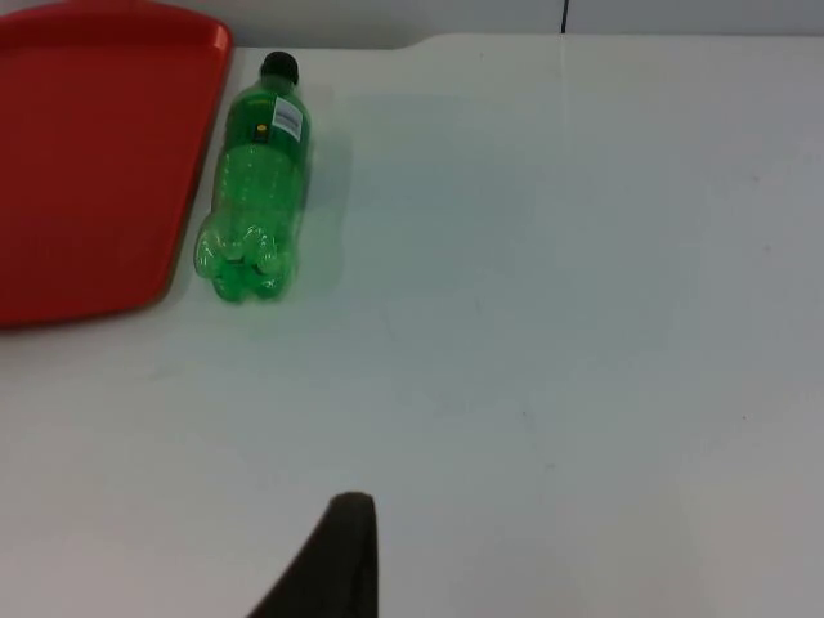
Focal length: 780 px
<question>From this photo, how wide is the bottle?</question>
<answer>59 mm</answer>
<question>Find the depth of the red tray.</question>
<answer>679 mm</answer>
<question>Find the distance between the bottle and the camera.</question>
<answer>489 mm</answer>
